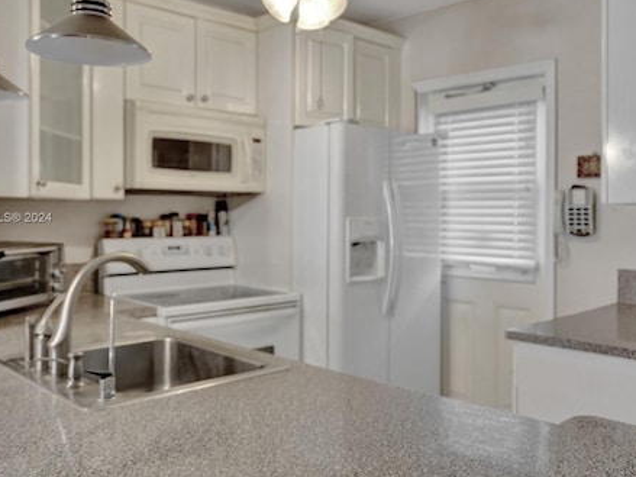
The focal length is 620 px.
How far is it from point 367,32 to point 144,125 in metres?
1.36

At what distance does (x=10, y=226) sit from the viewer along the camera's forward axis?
2748 millimetres

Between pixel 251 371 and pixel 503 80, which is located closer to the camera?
pixel 251 371

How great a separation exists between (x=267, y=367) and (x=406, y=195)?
186 centimetres

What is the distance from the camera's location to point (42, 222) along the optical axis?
2.85 m

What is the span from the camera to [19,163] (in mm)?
2184

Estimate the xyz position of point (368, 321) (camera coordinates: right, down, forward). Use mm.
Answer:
(255, 412, 3120)

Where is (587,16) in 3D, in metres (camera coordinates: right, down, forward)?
(1.25, -1.03, 2.83)

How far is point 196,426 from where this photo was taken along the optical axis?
1140mm

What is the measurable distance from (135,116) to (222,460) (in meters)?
2.18

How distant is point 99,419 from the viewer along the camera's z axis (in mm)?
1182

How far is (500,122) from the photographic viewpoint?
321cm

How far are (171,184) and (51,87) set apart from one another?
2.62ft

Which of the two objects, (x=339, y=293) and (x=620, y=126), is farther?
(x=339, y=293)

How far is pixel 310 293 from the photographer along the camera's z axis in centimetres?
313

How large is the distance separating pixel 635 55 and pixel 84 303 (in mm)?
2273

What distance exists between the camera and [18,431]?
3.70 ft

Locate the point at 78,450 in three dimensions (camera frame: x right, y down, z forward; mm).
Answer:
(-390, 345, 1034)

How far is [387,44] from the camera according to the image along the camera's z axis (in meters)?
3.53

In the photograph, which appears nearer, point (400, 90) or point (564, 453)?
point (564, 453)

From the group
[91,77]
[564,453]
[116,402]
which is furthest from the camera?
[91,77]

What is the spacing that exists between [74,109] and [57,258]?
2.00ft

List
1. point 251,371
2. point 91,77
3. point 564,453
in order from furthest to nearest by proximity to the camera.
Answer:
point 91,77, point 251,371, point 564,453
